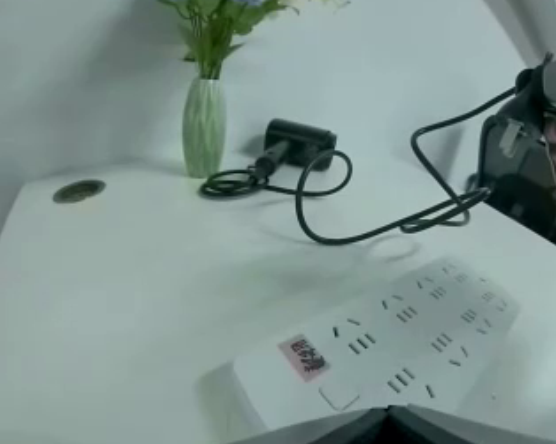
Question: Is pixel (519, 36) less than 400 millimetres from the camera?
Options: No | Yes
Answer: No

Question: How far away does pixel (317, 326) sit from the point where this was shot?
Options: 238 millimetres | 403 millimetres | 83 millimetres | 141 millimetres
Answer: 141 millimetres

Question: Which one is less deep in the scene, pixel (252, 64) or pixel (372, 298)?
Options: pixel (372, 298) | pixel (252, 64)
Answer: pixel (372, 298)

